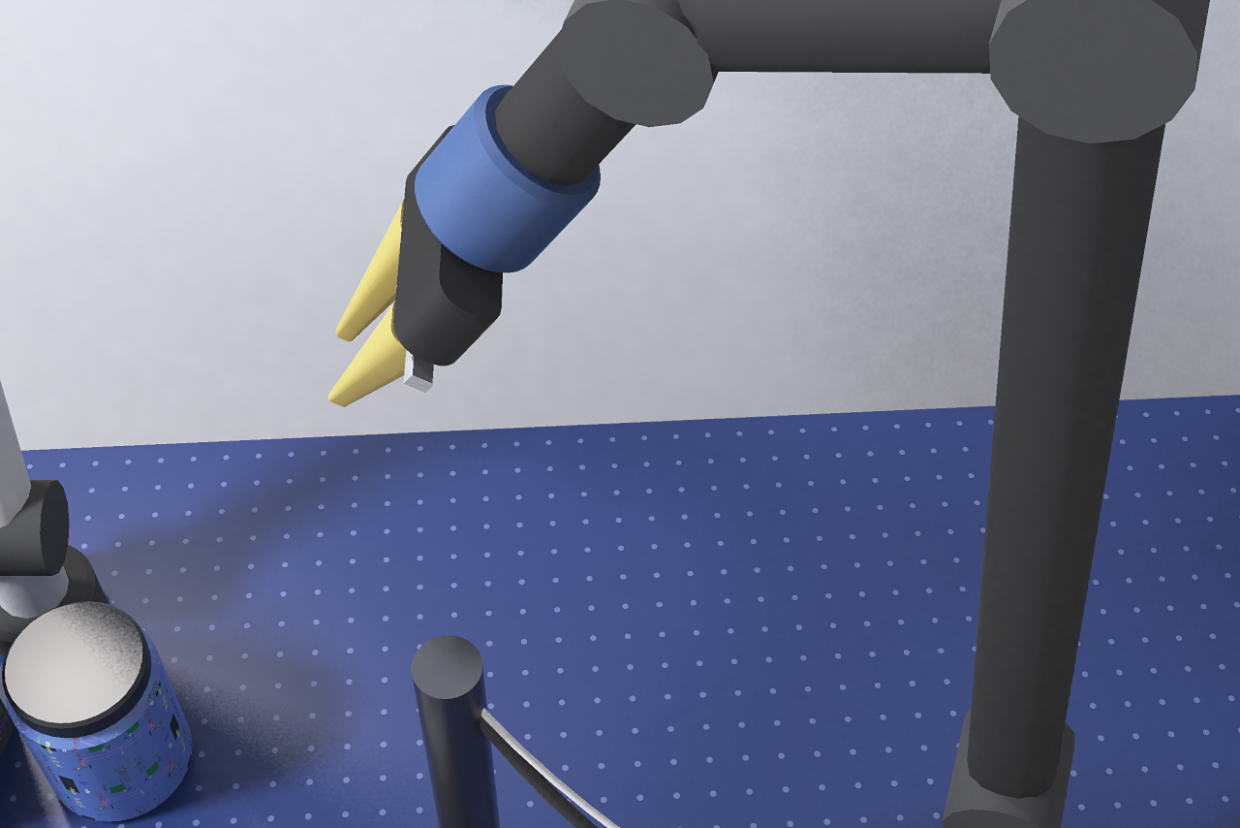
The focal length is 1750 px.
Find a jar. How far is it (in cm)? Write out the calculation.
Location: (97, 711)
Endpoints: (28, 746), (167, 676)
Size in the image = √((167 - 28)² + (746 - 676)²) = 156 px
True size ≈ 7.7 cm
Distance = focal length · true size / size in the image = 1750 · 7.7 / 156 = 86.4 cm
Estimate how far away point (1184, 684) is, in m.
1.041
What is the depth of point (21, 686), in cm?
90.0
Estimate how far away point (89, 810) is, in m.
0.964
